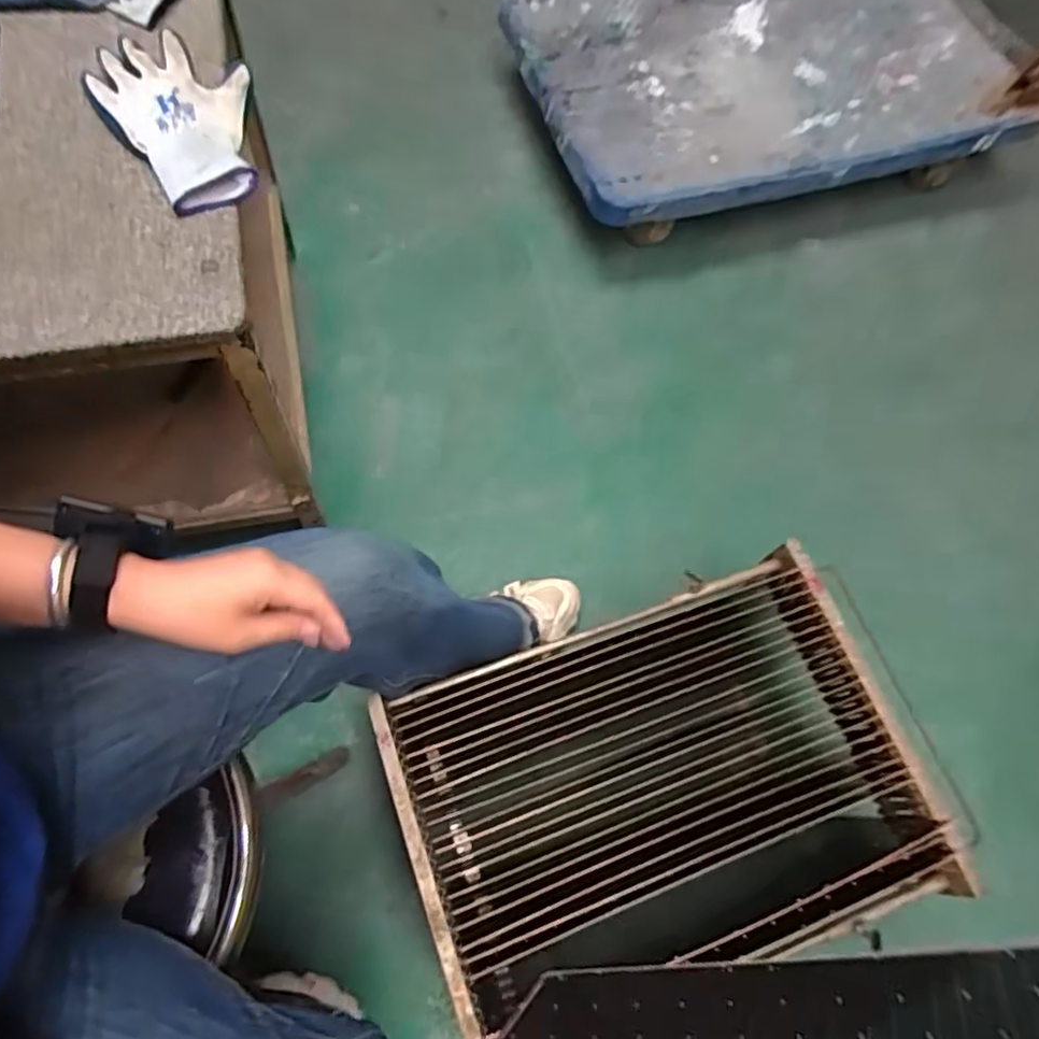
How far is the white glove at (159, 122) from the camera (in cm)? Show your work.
Edges: (178, 36), (178, 216)
Real size ≈ 16.4 cm
Apparent size = 216 - 36 = 180 px
Focal length ≈ 680 px
Depth = focal length · real size / apparent size = 680 · 16.4 / 180 = 62.0 cm
